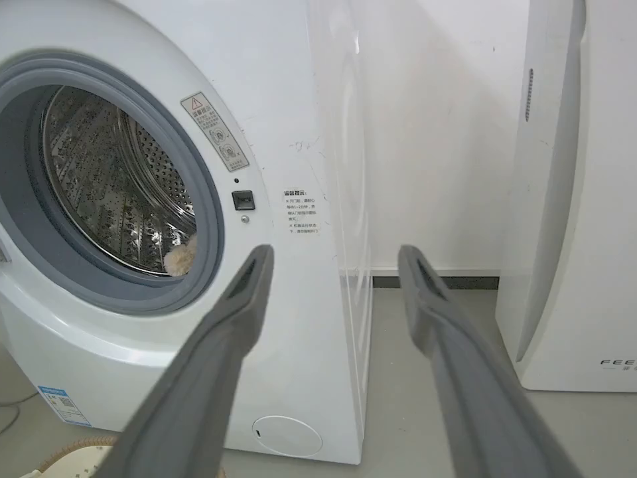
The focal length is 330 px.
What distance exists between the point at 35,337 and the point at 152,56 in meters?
0.50

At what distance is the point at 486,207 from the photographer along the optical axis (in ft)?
2.58

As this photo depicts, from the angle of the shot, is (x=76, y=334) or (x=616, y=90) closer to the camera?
(x=616, y=90)

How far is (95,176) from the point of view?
2.018 ft

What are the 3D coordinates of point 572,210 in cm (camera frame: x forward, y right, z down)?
(43.2, 35.0, -3.9)

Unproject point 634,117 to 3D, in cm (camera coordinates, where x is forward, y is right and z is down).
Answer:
(35.5, 36.9, -14.3)

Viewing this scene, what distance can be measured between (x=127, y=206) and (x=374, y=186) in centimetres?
56.4

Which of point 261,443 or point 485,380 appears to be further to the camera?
point 261,443

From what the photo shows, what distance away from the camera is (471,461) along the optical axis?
0.06m

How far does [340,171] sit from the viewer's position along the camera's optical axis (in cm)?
37.9

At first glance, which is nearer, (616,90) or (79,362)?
(616,90)

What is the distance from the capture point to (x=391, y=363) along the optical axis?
730 millimetres

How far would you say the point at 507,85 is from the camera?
2.160 feet

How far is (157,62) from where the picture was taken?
30.6 centimetres

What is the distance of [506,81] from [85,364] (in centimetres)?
94.6

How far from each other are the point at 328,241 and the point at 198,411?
0.911 ft

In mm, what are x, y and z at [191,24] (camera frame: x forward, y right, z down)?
(269, -106, -178)

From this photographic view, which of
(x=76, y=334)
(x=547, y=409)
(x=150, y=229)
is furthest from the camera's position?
(x=150, y=229)

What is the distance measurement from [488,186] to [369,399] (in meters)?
0.55

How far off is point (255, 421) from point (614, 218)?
592 mm

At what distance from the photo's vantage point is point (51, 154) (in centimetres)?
50.5

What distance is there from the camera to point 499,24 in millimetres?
618

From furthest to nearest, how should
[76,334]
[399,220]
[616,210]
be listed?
[399,220] → [76,334] → [616,210]
